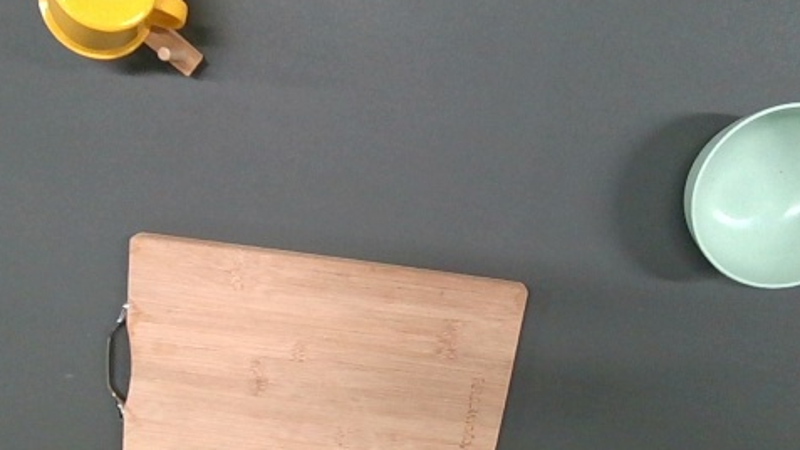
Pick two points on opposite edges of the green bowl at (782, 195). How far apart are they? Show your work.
Actual size: about 13.4 cm
Edge pixels: (778, 106), (778, 287)
Apparent size = 287 - 106 = 181 px
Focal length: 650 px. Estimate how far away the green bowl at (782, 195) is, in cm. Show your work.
Depth = focal length * actual size / apparent size = 650 * 13.4 / 181 = 48.1 cm
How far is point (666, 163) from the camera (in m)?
0.514
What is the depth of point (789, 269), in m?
0.491
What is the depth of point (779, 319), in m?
0.541
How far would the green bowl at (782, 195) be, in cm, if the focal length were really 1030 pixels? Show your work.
Depth = focal length * actual size / apparent size = 1030 * 13.4 / 181 = 76.3 cm
